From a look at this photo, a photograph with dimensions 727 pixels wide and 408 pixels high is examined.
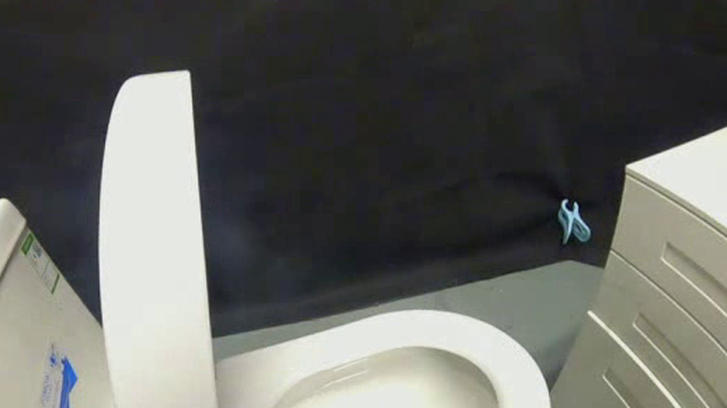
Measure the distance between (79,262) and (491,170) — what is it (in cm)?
105.1

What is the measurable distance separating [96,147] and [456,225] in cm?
88.5

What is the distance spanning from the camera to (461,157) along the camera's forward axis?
42.95 inches

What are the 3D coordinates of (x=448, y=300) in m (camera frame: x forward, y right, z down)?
(1.179, 0.233, 0.278)

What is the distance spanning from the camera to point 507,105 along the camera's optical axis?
105.9 cm

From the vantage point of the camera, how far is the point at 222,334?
3.764ft

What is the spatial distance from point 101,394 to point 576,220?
123.8 cm

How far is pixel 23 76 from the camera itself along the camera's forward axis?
26.47 inches

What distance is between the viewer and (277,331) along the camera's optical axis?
1.164m

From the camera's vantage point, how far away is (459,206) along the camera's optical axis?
1166 mm

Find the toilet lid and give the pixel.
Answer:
[152,261]

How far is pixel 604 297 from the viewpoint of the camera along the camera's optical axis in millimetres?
617

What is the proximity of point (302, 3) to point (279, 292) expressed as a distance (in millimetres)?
803

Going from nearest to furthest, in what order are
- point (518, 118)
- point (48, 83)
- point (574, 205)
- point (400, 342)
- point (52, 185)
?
point (400, 342), point (48, 83), point (52, 185), point (518, 118), point (574, 205)

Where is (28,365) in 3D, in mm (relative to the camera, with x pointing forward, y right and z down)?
(284, -272, 152)

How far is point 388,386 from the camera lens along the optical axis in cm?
53.9

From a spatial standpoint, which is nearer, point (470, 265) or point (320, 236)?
point (320, 236)

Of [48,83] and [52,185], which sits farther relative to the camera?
[52,185]
